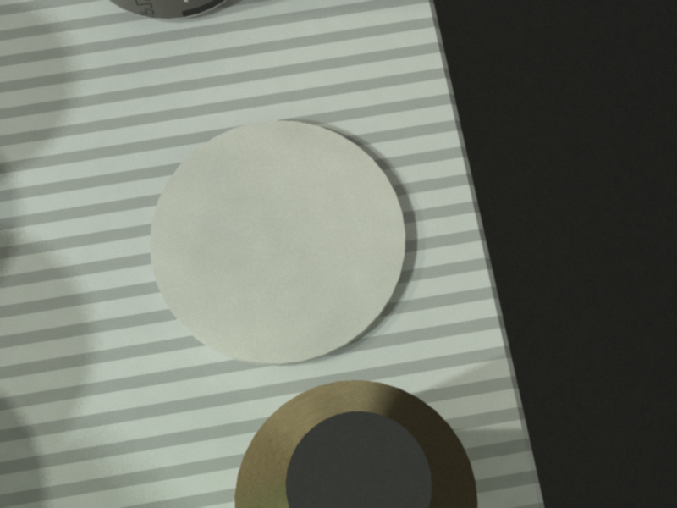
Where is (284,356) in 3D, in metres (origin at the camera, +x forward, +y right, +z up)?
(0.359, -0.018, -0.033)

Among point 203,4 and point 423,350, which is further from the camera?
point 203,4

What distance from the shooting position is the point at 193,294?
0.37 m

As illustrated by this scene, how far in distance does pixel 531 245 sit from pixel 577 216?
6.2 centimetres

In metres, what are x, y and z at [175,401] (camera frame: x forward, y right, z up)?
(0.359, -0.053, -0.048)

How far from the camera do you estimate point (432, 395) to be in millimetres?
360

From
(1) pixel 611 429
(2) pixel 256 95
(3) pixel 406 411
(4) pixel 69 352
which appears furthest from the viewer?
(1) pixel 611 429

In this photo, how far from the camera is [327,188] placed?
0.38 m

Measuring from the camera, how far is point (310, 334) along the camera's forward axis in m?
0.36

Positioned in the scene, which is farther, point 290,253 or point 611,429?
point 611,429

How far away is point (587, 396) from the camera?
1147mm

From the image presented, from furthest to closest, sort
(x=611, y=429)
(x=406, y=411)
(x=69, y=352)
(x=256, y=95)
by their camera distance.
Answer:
(x=611, y=429) > (x=256, y=95) > (x=69, y=352) > (x=406, y=411)

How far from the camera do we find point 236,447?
0.35 m

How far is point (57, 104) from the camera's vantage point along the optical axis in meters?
0.39

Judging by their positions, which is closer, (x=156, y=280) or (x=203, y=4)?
(x=156, y=280)

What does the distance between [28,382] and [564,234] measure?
91.0 centimetres

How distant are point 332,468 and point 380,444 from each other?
0.01m

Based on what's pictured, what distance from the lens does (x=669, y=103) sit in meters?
1.25

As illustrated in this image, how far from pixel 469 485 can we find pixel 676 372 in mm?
952

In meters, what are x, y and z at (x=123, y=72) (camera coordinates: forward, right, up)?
(0.395, -0.077, 0.065)

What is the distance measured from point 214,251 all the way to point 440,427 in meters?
0.13

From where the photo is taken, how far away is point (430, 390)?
0.36m

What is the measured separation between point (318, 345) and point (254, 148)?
2.87 inches
